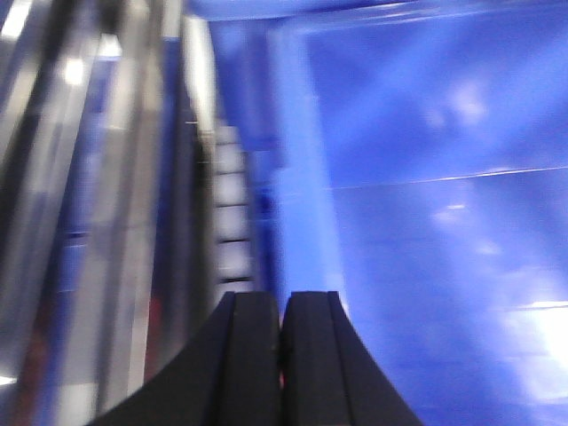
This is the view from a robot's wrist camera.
What is the depth value of the point at (298, 160), in mm? Return JSON.

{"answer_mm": 238}

Could you check if the point at (151, 143) is closer to the camera than 200 mm? Return JSON.

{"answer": false}

depth of the point at (241, 238)
Report lengths in mm. Return JSON.

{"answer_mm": 403}

I want to know how far the point at (528, 35) is from the camera. Report lengths in mm. Return JSON.

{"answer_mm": 282}

Next, the distance between the point at (90, 356) and the point at (98, 249). Report lengths in mm. Return JSON.

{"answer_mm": 85}

Need depth of the point at (98, 249) from the camera. Report lengths in mm. Return JSON.

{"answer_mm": 363}

